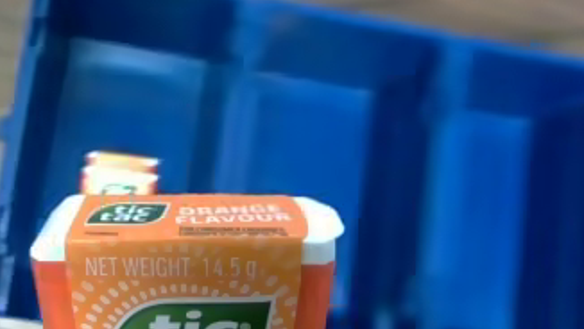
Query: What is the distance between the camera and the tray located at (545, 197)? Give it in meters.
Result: 0.358 m
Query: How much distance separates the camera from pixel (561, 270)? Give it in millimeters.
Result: 331 mm
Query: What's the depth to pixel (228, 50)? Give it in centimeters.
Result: 32.5 cm
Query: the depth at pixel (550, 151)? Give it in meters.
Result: 0.365 m
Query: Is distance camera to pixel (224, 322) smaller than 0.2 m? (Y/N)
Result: Y
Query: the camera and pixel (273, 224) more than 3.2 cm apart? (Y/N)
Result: Y
